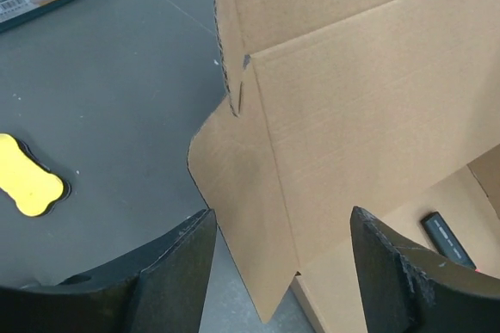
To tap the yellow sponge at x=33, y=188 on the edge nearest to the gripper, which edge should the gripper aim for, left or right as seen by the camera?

Right

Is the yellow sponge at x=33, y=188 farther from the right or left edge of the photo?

Right

